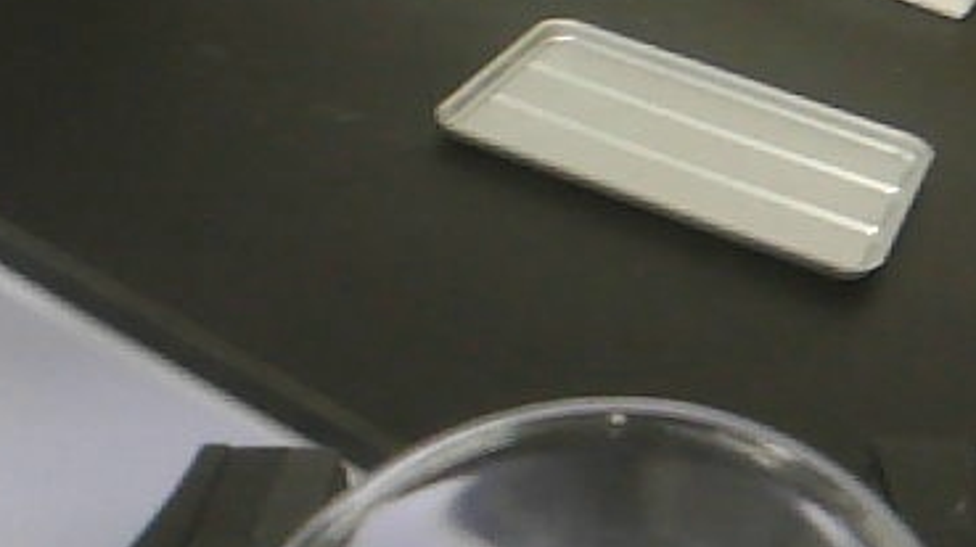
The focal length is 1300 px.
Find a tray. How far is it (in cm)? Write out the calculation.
Location: (802, 181)
Edge pixels: (487, 66), (902, 216)
Apparent size = √((902 - 487)² + (216 - 66)²) = 441 px
True size ≈ 23.8 cm
Distance from the camera = focal length × true size / apparent size = 1300 × 23.8 / 441 = 70.2 cm
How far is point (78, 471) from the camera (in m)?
0.745
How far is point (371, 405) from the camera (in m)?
0.503
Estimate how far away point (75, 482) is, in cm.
75.3
